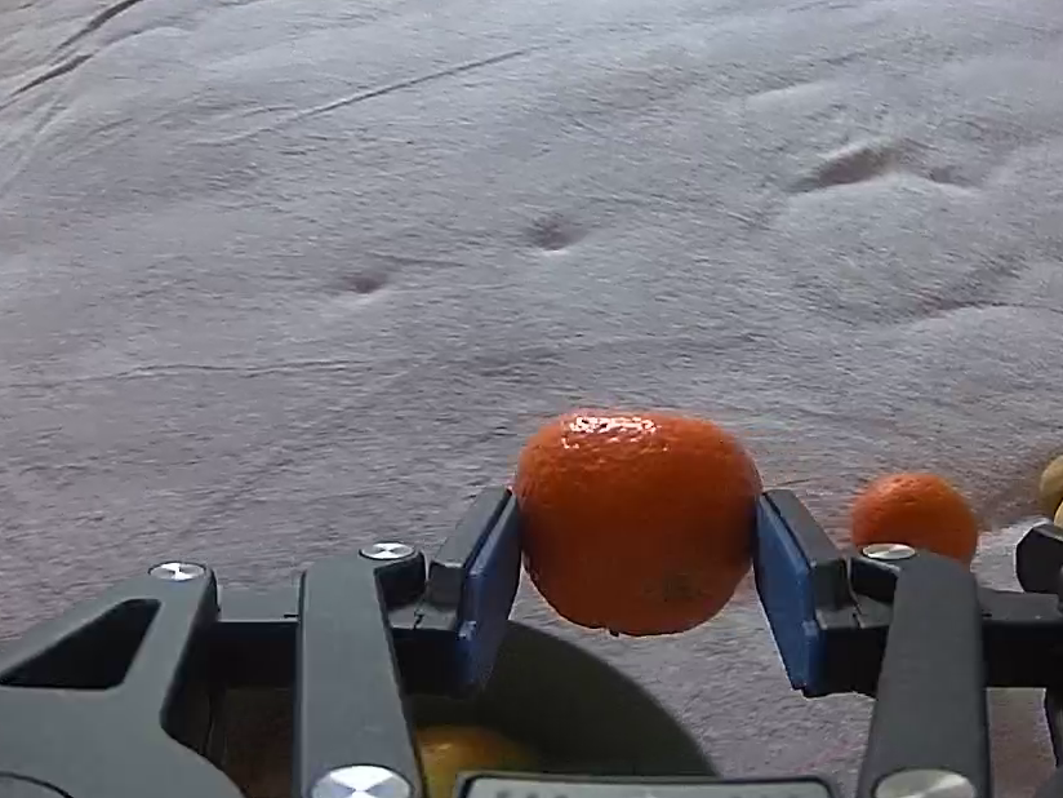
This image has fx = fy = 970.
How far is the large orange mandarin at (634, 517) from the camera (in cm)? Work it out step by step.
Physical size ≈ 3.7 cm
Opposite edges: (631, 636), (638, 412)
Apparent size = sqrt((638 - 631)^2 + (636 - 412)^2) = 224 px
Depth = focal length * physical size / apparent size = 970 * 3.7 / 224 = 16.0 cm
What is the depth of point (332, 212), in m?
0.543
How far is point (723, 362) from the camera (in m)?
0.424
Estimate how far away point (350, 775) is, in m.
0.064
